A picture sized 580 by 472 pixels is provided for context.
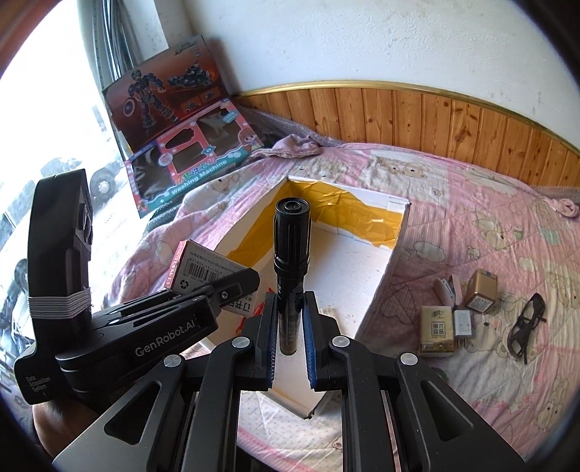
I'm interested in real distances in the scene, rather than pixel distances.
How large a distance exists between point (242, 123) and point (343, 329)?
0.724 metres

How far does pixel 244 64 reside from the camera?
0.648 meters

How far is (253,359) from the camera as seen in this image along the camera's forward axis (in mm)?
74

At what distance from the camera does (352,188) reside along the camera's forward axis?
0.341m

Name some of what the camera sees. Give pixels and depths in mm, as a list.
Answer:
- black marker [292, 261]: 93 mm

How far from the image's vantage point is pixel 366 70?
19.21 inches

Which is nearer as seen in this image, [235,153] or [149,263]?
[149,263]

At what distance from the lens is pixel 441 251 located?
0.355 m

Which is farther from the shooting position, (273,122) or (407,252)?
(273,122)

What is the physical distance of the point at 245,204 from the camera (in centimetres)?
58.7

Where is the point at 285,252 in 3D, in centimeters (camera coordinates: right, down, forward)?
(-0.1, 0.5, 9.1)

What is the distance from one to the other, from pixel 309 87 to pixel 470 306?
750 mm

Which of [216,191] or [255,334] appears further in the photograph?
[216,191]

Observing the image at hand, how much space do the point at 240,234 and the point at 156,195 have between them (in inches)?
18.75

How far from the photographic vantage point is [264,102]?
746 mm

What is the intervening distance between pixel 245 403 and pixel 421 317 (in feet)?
0.924

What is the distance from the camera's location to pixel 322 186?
14.67 inches

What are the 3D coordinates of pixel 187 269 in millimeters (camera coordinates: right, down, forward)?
(-66, 19, 137)
